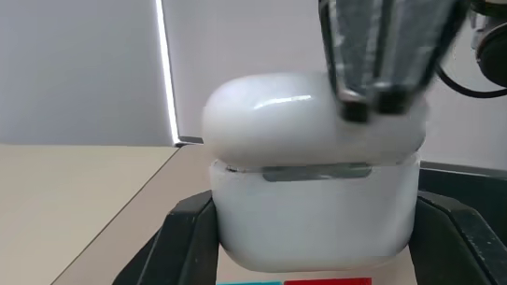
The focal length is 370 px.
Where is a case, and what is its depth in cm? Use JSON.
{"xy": [314, 186], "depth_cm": 8.2}
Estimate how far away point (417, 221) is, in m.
0.09
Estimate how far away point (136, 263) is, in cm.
6.7
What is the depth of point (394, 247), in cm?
8.7
